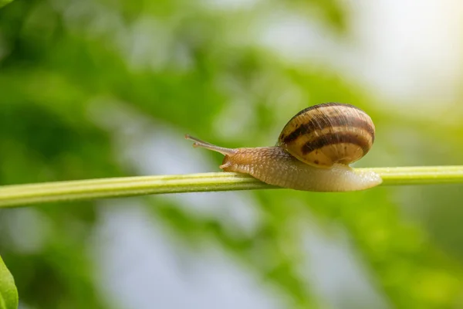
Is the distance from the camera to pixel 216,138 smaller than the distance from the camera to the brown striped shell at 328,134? No
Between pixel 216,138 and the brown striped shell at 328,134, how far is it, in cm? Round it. 4cm
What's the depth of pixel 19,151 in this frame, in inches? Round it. 8in
